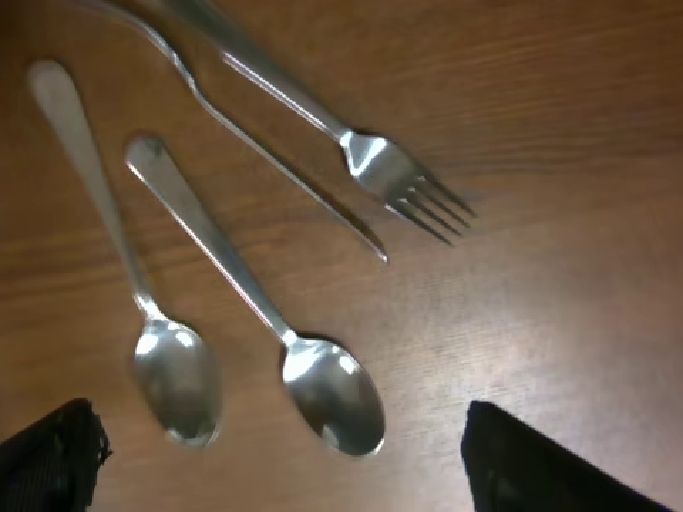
Query: Which direction, right or left, would a camera pan that heads away from the handle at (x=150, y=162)?
[A] right [B] left
Result: A
Query: To spot the handle near the beginning of an edge-to-edge sweep of the photo, should the sweep begin at the right or left edge?
[A] right [B] left
Result: B
